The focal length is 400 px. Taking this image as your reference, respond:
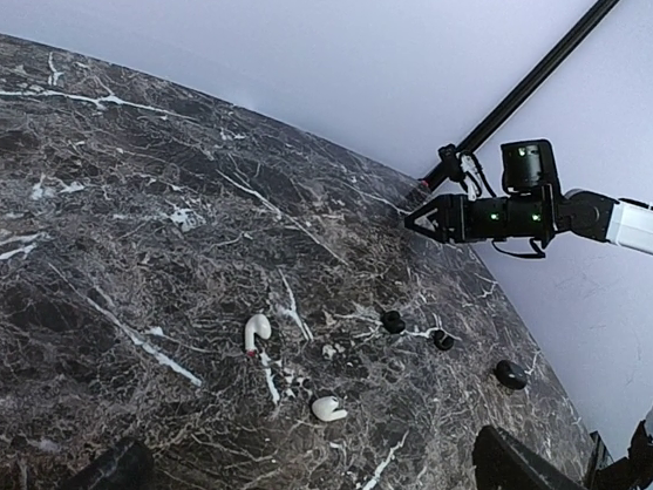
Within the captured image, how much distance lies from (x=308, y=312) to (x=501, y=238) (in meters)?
0.313

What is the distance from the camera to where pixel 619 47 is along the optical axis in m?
0.698

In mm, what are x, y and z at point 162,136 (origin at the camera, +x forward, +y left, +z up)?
(361, 160, 107)

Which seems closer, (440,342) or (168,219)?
(168,219)

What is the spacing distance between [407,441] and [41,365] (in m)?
0.273

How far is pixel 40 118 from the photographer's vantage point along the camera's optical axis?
26.1 cm

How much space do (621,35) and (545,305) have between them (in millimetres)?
675

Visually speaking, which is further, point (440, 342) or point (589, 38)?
point (589, 38)

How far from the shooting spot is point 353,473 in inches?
9.67

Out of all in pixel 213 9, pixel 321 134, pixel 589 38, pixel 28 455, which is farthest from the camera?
pixel 589 38

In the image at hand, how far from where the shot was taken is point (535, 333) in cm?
80.4

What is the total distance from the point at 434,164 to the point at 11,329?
93.9 cm

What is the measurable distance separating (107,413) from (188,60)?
17.85 inches

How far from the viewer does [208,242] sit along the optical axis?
30.8cm

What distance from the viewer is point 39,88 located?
280 mm

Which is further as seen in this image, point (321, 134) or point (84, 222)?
point (321, 134)

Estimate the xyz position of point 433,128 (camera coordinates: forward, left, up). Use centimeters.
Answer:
(84.5, -23.7, 25.7)

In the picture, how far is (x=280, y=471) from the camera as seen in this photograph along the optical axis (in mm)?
213

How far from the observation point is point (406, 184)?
32.46 inches

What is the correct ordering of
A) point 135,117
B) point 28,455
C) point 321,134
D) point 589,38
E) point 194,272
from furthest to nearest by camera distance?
point 589,38 > point 321,134 > point 135,117 > point 194,272 > point 28,455

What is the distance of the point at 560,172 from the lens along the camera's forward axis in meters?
0.799

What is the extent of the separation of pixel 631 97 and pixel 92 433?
3.441 ft

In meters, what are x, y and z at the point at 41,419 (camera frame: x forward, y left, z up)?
(0.143, 0.132, -0.082)
